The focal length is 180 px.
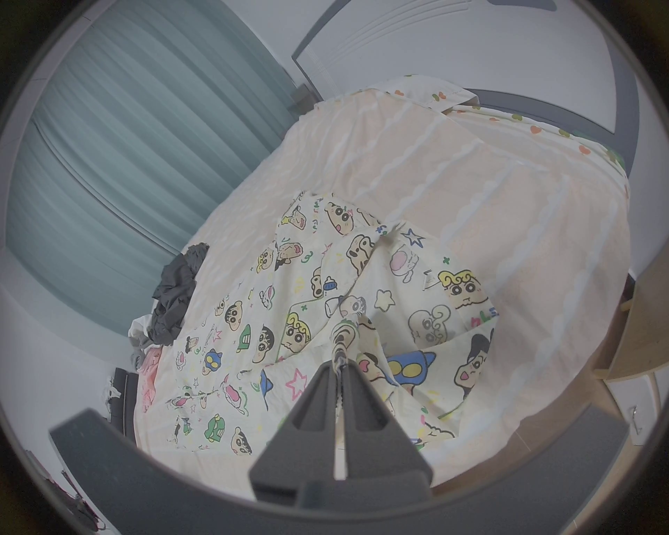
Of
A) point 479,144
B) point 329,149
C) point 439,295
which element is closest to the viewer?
point 439,295

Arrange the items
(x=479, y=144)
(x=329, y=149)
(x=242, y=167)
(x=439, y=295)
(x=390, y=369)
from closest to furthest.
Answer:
(x=390, y=369) < (x=439, y=295) < (x=479, y=144) < (x=329, y=149) < (x=242, y=167)

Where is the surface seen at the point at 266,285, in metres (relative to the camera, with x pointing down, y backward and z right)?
(0.029, -0.290, -0.113)

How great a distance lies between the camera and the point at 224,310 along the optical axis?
33.5 centimetres

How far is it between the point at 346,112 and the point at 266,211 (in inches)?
12.87

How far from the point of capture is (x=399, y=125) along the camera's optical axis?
0.894 feet

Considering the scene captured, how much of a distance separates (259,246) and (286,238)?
145 mm

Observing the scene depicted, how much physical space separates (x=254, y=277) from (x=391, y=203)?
0.268 meters

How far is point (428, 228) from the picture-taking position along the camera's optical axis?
0.198 metres

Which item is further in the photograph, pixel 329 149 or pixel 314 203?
pixel 329 149

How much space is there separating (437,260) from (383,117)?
0.314 meters

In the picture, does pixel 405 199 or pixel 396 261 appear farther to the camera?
pixel 405 199

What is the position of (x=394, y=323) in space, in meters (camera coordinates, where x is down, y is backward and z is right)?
(0.048, -0.148, 0.052)

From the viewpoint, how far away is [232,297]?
0.332m

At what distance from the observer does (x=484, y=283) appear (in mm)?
135

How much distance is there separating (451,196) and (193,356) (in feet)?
1.852

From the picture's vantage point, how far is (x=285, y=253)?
0.900 ft

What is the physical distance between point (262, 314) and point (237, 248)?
28.7 centimetres

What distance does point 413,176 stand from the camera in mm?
242

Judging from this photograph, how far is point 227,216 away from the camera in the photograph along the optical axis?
0.757 metres

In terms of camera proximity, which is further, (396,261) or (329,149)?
(329,149)

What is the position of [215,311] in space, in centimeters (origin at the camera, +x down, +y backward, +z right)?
(9.7, -34.6, -26.0)

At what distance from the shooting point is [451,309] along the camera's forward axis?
13.6cm
